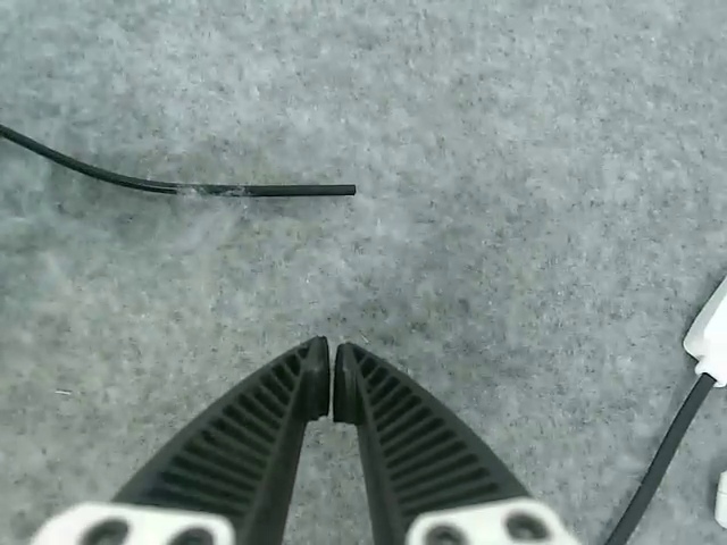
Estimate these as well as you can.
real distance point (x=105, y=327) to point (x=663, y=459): 20.7 centimeters
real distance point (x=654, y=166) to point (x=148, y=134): 21.3 centimeters
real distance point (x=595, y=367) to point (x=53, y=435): 19.3 centimeters
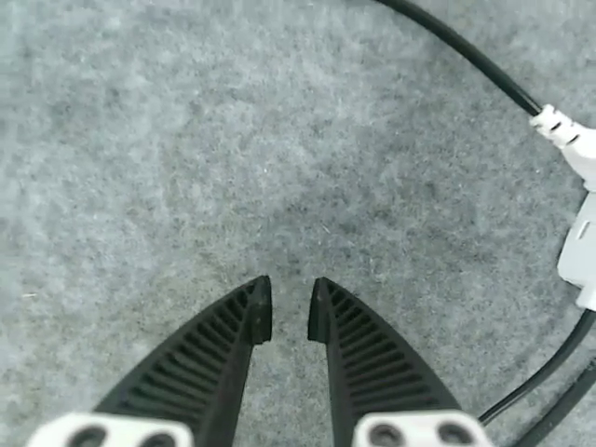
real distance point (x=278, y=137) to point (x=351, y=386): 8.9 centimeters
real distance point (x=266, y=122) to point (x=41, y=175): 7.7 centimeters
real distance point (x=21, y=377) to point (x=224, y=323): 8.4 centimeters
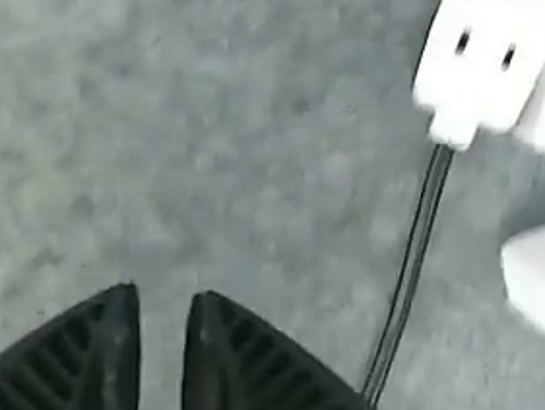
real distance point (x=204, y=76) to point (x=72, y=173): 4.6 centimeters
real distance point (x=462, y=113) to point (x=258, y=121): 5.4 centimeters
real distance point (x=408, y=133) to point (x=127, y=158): 7.9 centimeters
